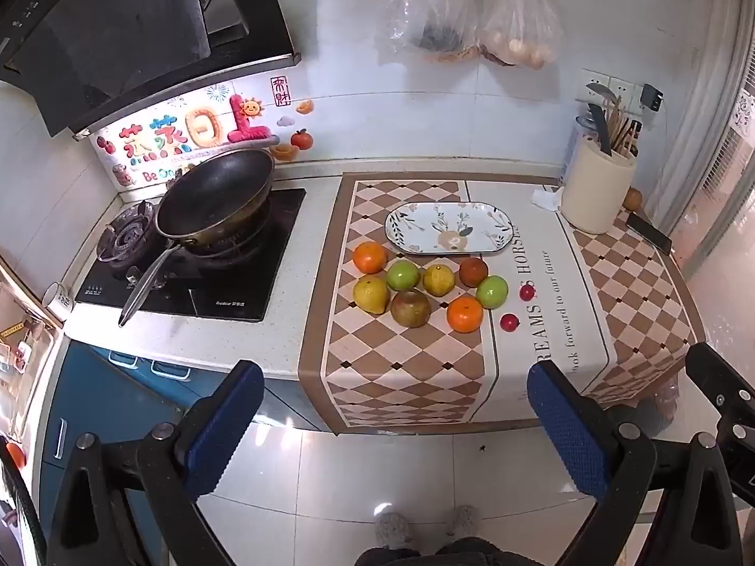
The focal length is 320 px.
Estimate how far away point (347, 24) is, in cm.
53.5
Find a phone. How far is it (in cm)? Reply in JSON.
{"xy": [649, 229], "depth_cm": 66.8}
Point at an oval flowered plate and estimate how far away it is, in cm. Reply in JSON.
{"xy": [448, 227], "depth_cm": 68.6}
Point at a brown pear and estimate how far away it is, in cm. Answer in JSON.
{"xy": [410, 307], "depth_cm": 51.4}
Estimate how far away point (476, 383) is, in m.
0.49
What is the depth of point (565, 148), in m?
0.75
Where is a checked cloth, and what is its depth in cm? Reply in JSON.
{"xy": [402, 374], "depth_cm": 49.0}
